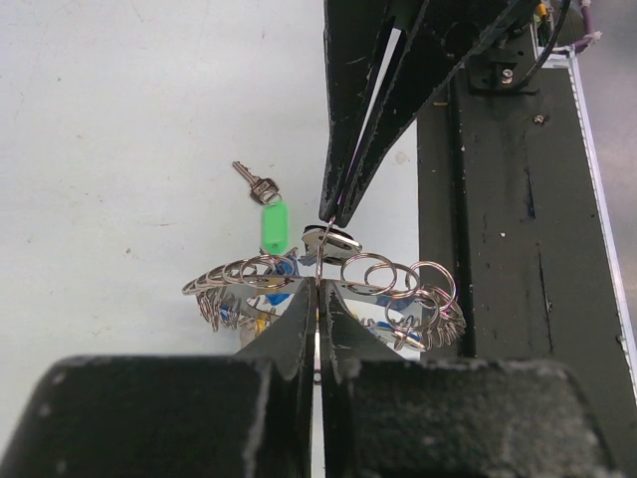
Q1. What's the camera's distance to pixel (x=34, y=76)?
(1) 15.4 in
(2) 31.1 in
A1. (1) 15.4 in

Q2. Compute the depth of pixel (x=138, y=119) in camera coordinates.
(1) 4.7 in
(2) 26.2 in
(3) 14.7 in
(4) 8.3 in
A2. (3) 14.7 in

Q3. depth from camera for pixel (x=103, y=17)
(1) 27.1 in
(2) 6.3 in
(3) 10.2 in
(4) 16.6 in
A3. (4) 16.6 in

